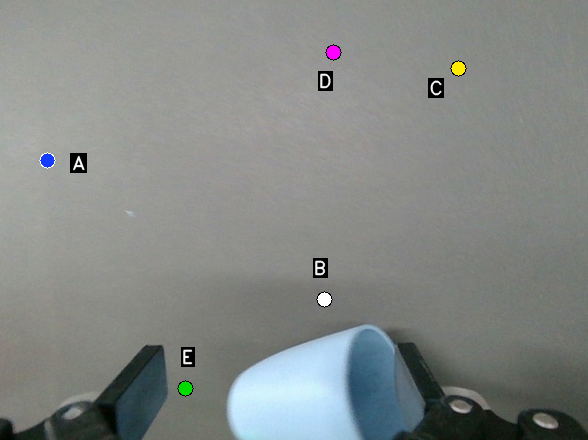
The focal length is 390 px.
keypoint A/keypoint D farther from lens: keypoint A
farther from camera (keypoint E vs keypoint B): keypoint E
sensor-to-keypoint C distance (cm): 24
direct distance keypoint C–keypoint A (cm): 43
